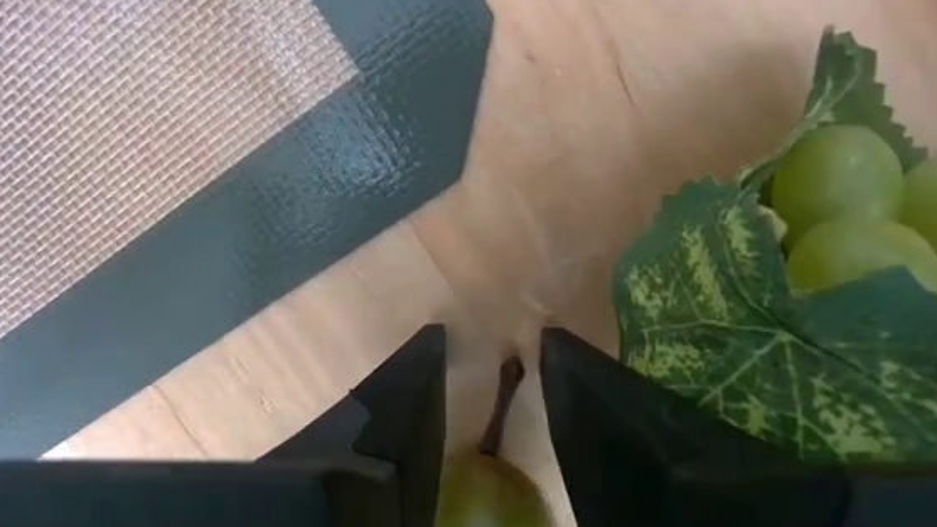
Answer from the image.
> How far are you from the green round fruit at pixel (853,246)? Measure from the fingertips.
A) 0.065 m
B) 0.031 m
A)
